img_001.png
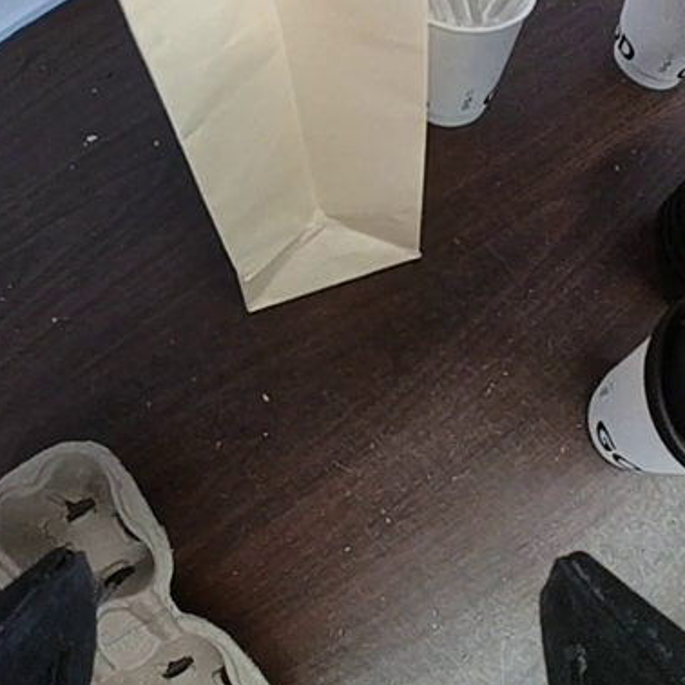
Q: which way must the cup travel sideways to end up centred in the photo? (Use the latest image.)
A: left
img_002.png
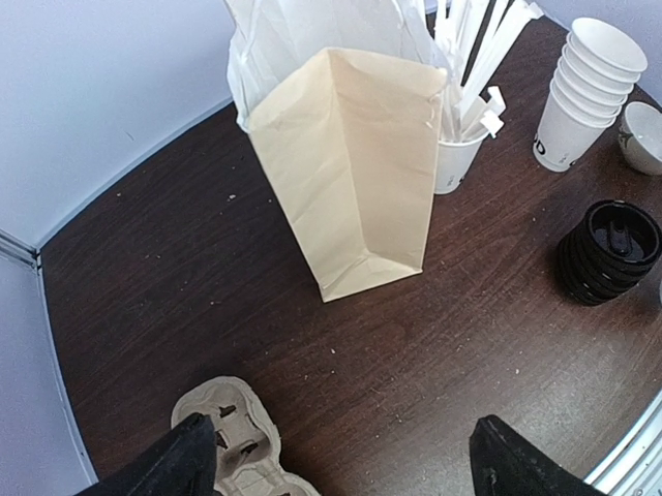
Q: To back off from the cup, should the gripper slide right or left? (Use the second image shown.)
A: left
